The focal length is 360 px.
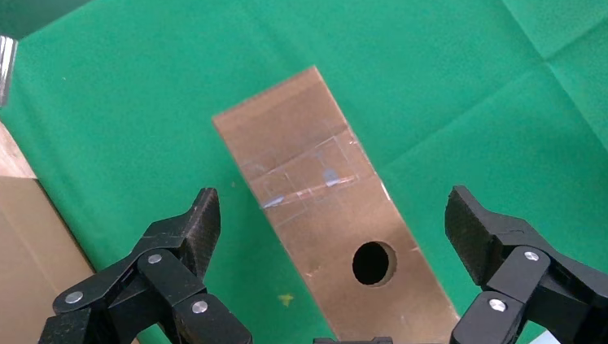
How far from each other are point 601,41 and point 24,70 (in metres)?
0.68

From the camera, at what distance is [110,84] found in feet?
1.19

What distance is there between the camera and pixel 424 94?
414 mm

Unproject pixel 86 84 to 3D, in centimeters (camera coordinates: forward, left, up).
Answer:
(36.0, 21.9, 8.9)

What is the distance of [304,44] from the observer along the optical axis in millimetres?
393

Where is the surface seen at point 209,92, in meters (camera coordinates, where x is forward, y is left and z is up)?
(0.378, 0.100, 0.084)

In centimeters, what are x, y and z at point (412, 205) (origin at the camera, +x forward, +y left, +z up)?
(41.1, -12.6, -3.9)

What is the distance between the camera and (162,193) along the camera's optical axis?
0.37 m

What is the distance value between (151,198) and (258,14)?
0.744ft

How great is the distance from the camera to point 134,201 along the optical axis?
0.37 m

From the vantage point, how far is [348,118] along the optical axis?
1.315ft

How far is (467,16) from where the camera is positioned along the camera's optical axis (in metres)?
0.42

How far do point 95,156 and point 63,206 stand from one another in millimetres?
58

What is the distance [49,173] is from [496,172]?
49.2 cm

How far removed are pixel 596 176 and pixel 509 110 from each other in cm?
14.8

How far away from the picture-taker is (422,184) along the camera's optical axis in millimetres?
413

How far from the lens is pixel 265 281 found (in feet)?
1.27

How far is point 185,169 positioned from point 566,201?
46.3 cm
